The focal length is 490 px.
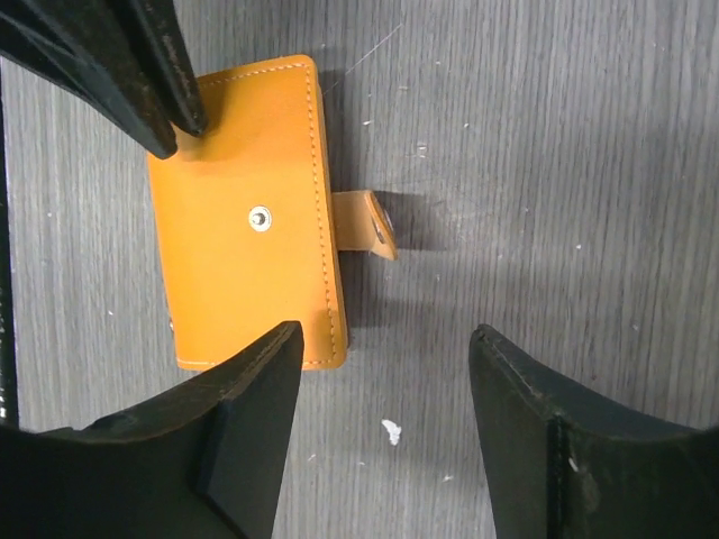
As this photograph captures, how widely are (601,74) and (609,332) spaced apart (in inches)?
3.31

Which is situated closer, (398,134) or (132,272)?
(398,134)

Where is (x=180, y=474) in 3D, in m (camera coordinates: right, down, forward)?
(-0.024, 0.028, 0.067)

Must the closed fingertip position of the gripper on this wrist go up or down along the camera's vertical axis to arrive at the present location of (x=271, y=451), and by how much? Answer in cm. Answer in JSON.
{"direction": "down", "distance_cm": 2.3}

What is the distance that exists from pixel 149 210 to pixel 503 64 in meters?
0.15

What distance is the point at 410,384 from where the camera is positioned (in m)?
0.18

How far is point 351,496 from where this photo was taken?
19.5 centimetres

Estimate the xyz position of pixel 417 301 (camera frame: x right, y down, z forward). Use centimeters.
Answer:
(2.2, 1.2, 17.7)

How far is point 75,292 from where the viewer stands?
229mm

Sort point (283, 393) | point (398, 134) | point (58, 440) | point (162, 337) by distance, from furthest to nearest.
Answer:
point (162, 337) → point (398, 134) → point (283, 393) → point (58, 440)

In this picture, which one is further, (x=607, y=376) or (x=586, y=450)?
(x=607, y=376)

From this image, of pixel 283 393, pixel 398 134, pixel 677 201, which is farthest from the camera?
pixel 398 134

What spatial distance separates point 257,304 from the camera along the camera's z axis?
171 millimetres

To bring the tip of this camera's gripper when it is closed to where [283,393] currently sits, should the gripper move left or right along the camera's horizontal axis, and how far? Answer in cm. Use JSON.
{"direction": "left", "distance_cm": 2.6}

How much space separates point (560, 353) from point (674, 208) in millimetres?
59

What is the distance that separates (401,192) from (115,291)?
137mm

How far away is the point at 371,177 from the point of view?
0.583 ft

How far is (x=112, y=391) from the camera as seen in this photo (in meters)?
0.23

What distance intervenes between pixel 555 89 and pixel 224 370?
132 millimetres

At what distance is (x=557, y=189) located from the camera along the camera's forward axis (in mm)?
157

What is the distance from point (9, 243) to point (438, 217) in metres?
0.20

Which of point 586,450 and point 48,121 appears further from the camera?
point 48,121

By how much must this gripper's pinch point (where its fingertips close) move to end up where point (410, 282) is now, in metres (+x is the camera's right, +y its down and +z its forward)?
(0.012, -0.015, 0.028)

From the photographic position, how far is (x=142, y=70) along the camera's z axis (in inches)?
5.77

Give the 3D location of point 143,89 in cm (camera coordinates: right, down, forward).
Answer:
(-6.0, -5.0, 14.0)

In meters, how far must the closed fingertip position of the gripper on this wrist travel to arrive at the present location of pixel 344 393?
0.05

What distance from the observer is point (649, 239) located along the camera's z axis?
0.15 m
